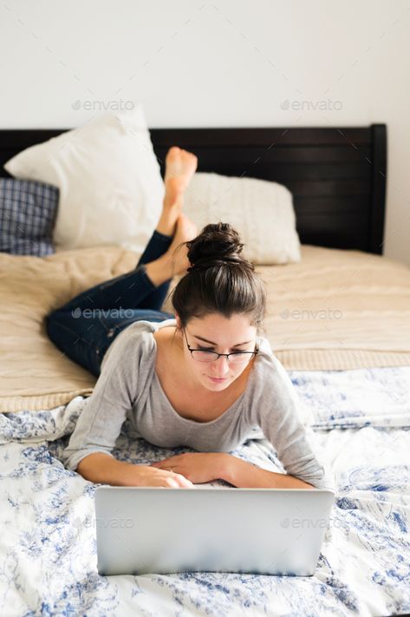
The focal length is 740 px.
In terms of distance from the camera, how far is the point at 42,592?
108 centimetres

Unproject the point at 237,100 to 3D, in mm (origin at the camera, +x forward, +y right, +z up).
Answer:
(3027, 130, 846)

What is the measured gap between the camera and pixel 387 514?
133 cm

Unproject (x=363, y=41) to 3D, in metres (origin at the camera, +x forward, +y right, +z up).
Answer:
(3.04, 0.65, 1.09)

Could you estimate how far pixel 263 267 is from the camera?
2.79 meters

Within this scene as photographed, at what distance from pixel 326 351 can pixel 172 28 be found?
1.54 m

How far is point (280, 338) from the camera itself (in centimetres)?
210

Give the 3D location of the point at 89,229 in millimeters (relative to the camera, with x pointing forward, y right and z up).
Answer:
(2721, -421, 288)

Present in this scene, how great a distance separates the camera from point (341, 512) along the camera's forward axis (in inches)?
53.1

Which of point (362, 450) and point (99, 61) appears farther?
point (99, 61)

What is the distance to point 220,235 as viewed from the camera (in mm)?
1406

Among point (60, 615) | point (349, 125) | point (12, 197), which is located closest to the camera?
point (60, 615)

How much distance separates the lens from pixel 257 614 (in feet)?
3.47

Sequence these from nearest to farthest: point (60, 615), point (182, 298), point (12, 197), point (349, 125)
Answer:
1. point (60, 615)
2. point (182, 298)
3. point (12, 197)
4. point (349, 125)

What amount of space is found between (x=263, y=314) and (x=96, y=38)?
73.3 inches

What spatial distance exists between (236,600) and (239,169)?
2.20 metres

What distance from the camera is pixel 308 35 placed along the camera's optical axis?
300 cm

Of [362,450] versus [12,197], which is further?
[12,197]

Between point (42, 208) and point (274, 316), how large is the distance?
98cm

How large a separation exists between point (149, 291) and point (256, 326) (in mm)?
762

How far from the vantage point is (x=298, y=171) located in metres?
3.11

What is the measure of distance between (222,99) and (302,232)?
0.64m

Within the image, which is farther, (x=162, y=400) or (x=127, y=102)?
(x=127, y=102)
